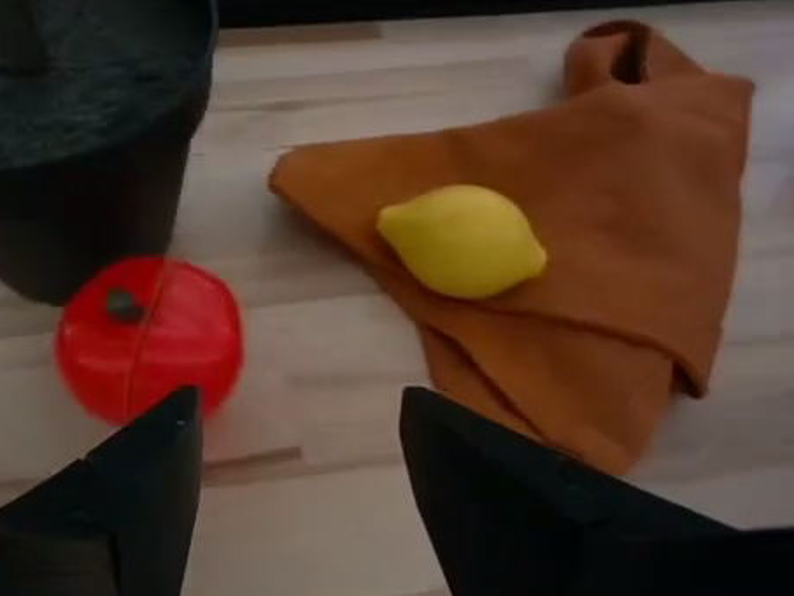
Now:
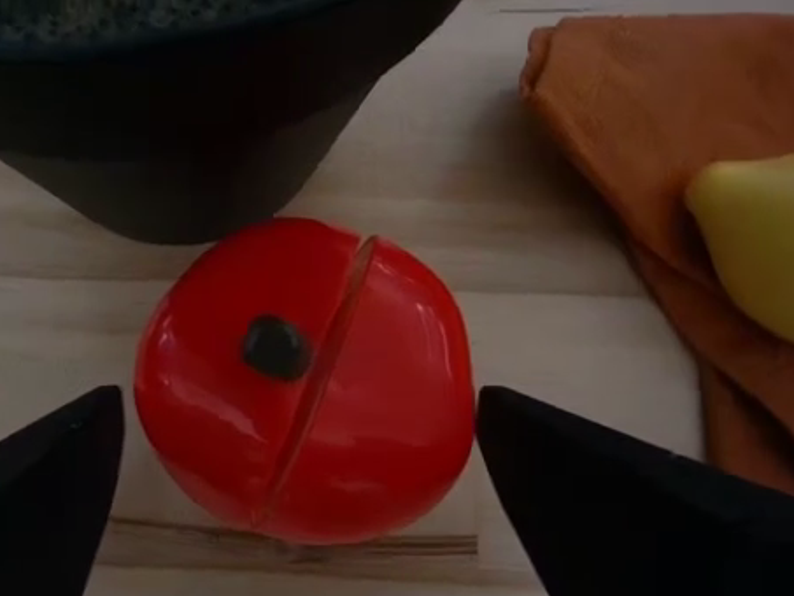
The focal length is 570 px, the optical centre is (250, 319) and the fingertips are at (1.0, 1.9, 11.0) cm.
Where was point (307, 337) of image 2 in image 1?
[143, 302]
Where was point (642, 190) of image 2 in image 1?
[349, 226]
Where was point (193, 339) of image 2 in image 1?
[85, 317]
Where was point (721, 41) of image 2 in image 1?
[379, 147]
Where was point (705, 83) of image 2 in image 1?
[374, 169]
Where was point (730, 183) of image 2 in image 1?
[389, 215]
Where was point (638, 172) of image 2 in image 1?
[343, 217]
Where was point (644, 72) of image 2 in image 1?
[337, 167]
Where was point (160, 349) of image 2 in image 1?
[67, 339]
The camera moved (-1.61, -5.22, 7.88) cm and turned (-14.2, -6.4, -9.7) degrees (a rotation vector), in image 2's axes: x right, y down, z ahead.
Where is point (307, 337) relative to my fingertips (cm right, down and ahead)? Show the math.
Same point in image 1: (143, 302)
Lens distortion: small
With the camera's turn undone = (143, 302) rotated by (14.2, 6.4, 9.7) degrees = (221, 145)
Shift in y = 145 − 337 = -192 px
Pixels from centre = 145 − 319 = -174 px
Depth = (focal length × move down − pixels from centre × move ahead) ÷ shift = (570 × (-5.22) − (-174) × 7.88) ÷ (-192) = (-2975.4 − (-1371.12)) ÷ (-192) = -1604.28 ÷ (-192) = 8.4 cm
Right of the camera = (x − centre x) × depth ÷ focal length = (307 − 250) × 8.4 ÷ 570 = 0.8 cm
Down from the camera = (y − centre y) × depth ÷ focal length = (337 − 319) × 8.4 ÷ 570 = 0.3 cm
Offset = (right, down, depth) − fingertips = (0.8, 0.3, 8.4) − (1.0, 1.9, 11.0) = (-0.2, -1.6, -2.6) cm
Would the fingertips close on that exact spot? no
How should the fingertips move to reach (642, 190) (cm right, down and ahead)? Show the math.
Same point in image 1: (349, 226)
Lens distortion: small
With the camera's turn undone = (349, 226) rotated by (14.2, 6.4, 9.7) degrees = (455, 93)
Shift in x = 455 − 642 = -187 px
Pixels from centre = 455 − 250 = 205 px
Depth = (focal length × move right − pixels from centre × move ahead) ÷ shift = (570 × (-1.61) − 205 × 7.88) ÷ (-187) = (-917.7 − 1615.4) ÷ (-187) = -2533.1 ÷ (-187) = 13.5 cm
Right of the camera = (x − centre x) × depth ÷ focal length = (642 − 250) × 13.5 ÷ 570 = 9.3 cm
Down from the camera = (y − centre y) × depth ÷ focal length = (190 − 319) × 13.5 ÷ 570 = -3.1 cm
Offset = (right, down, depth) − fingertips = (9.3, -3.1, 13.5) − (1.0, 1.9, 11.0) = (8.3, -5.0, 2.5) cm
Would the fingertips close on that exact spot? no
